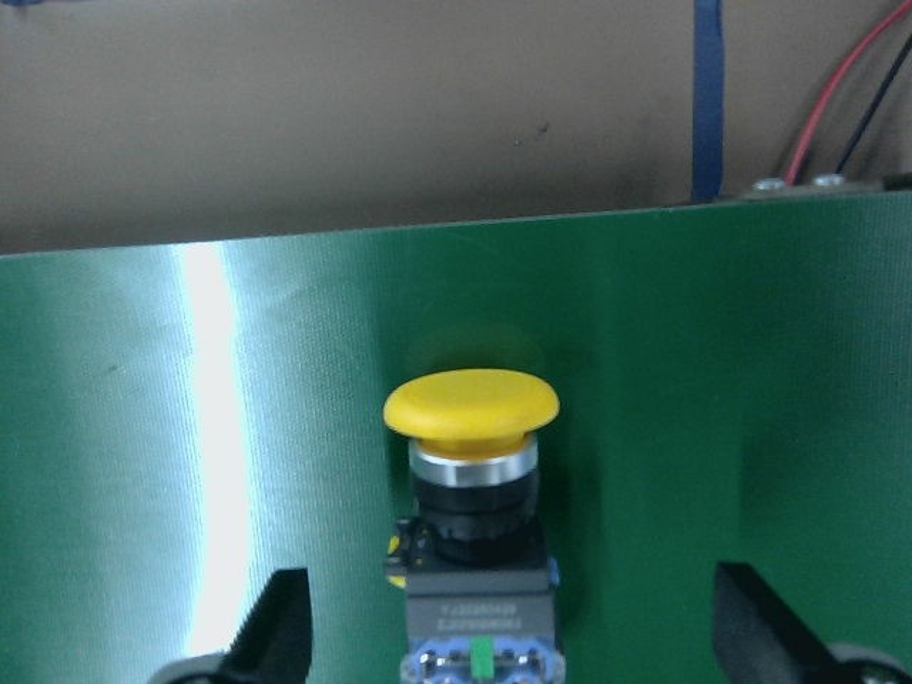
**Question:** How far does the yellow button at (476, 412) sit to either side of the jaws?
**Answer:** Seen from the wrist camera, the yellow button at (476, 412) is offset from the fingertips by 8 millimetres left.

**Question:** Figure out if the end effector must move up or down in its own image frame to point at the yellow button at (476, 412).
**Answer:** To point right at the yellow button at (476, 412), the image-frame shift for the gripper is up.

